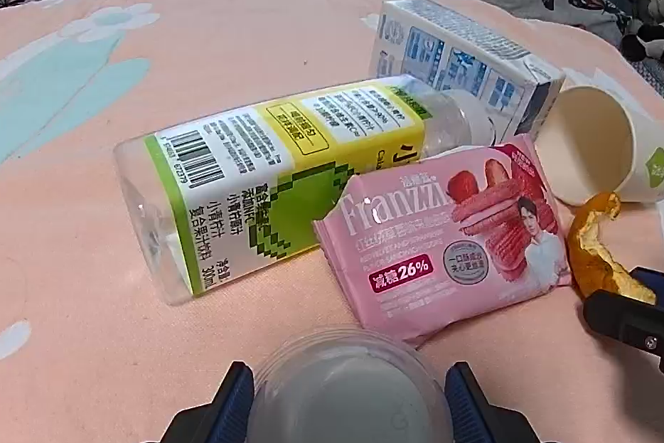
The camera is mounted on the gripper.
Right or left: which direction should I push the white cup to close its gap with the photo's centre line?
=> left
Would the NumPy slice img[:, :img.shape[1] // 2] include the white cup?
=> no
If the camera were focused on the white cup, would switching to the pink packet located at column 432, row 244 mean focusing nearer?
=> yes
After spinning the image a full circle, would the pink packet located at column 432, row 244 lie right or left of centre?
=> right
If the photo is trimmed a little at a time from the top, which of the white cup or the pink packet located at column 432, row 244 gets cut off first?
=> the white cup
